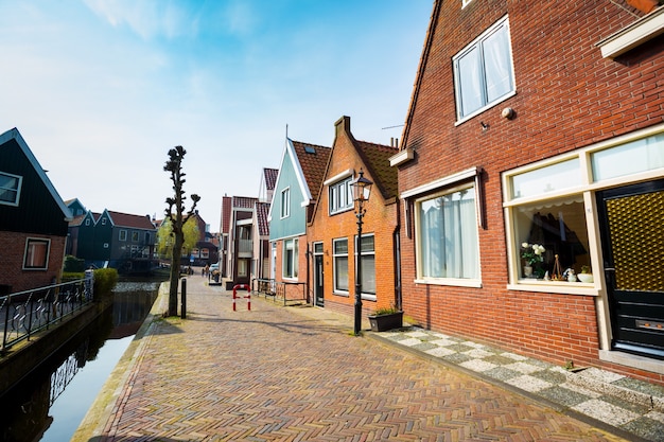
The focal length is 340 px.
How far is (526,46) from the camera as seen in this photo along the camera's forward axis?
21.1 feet

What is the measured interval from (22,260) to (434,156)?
19039 millimetres

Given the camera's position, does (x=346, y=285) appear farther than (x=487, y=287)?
Yes

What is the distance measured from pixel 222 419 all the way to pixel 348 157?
403 inches

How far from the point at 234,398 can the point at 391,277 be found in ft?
20.0

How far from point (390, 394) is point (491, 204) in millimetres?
4278

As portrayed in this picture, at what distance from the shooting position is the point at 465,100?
7941 millimetres

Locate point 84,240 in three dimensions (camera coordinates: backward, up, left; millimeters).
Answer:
(-51406, -2892, 37517)

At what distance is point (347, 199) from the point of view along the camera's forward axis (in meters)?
13.2

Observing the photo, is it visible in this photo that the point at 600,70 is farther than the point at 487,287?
No

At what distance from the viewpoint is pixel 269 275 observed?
22.0m

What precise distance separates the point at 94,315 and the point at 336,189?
11807mm

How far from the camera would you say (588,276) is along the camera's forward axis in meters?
5.37

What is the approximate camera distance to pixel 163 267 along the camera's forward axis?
61.3 meters

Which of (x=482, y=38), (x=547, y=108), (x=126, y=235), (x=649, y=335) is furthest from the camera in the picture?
(x=126, y=235)

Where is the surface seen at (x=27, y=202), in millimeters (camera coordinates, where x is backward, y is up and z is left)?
(-16641, 884, 14953)

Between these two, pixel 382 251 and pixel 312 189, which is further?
pixel 312 189

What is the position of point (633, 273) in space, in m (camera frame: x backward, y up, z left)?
(-4.77, -0.75, -4.24)

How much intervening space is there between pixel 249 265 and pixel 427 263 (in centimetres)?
2343

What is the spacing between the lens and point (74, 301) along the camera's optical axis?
13.7 meters

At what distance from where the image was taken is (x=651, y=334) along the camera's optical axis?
456cm

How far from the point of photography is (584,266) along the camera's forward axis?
216 inches

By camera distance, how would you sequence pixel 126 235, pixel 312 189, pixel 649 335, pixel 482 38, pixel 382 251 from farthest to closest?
pixel 126 235 → pixel 312 189 → pixel 382 251 → pixel 482 38 → pixel 649 335
